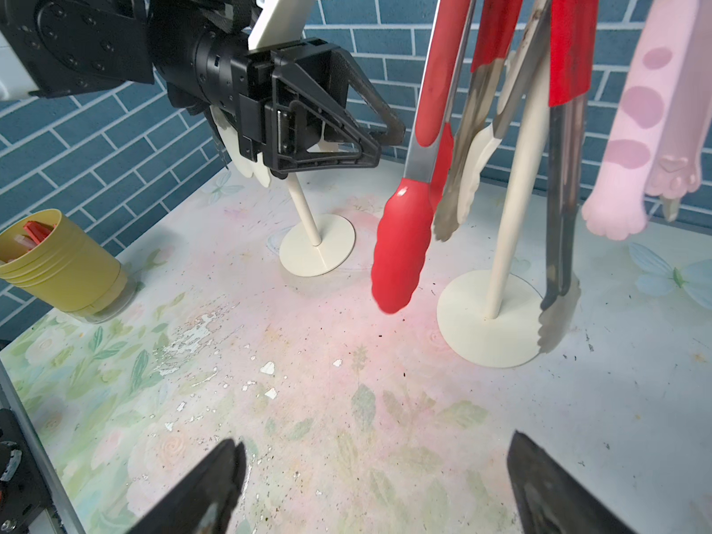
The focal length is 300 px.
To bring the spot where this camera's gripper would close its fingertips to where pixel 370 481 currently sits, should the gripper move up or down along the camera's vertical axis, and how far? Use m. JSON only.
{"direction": "down", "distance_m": 0.164}

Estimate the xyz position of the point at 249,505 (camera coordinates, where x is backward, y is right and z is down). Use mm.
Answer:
(-329, -118, 248)

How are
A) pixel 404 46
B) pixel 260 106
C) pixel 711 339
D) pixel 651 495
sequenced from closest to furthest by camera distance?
pixel 260 106 → pixel 651 495 → pixel 711 339 → pixel 404 46

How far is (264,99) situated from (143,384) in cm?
44.0

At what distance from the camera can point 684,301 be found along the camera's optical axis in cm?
36.0

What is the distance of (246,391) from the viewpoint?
41.2 cm

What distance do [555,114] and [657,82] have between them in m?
0.037

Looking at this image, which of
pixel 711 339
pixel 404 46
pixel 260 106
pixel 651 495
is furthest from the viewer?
pixel 404 46

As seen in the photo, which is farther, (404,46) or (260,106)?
(404,46)

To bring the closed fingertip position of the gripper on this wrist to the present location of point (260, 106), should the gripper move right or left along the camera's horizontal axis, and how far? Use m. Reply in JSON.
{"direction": "left", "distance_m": 0.072}

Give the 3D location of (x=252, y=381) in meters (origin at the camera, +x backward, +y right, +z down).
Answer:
(-0.418, -0.143, 0.149)

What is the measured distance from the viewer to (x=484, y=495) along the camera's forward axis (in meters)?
0.291

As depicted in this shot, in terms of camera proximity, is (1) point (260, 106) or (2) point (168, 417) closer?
(1) point (260, 106)

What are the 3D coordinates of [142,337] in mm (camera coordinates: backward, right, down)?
(-510, -357, 110)

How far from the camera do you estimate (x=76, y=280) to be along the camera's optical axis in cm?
49.1

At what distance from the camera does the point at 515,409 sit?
1.082 feet

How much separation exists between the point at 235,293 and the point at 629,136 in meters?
0.521

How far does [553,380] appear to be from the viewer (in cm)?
33.9

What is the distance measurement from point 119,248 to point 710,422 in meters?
1.023

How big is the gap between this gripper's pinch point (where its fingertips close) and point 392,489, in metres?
0.275

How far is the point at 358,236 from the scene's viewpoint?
0.545m

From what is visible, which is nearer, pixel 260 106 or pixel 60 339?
pixel 260 106

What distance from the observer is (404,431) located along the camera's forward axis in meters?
0.340

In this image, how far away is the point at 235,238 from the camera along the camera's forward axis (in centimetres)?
61.2

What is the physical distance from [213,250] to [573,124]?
1.969ft

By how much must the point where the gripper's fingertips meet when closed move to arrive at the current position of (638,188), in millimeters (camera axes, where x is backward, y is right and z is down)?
(-34, 120, -86)

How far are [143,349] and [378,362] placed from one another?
0.389 m
